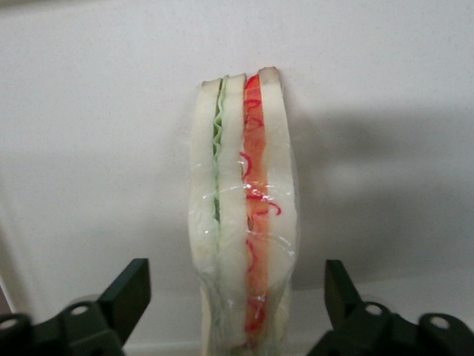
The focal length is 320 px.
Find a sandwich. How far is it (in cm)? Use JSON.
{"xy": [243, 210], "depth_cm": 13.3}
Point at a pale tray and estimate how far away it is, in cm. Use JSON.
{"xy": [408, 62], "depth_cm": 18.0}
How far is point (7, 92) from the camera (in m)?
0.201
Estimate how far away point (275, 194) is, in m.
0.134
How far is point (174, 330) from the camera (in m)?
0.246
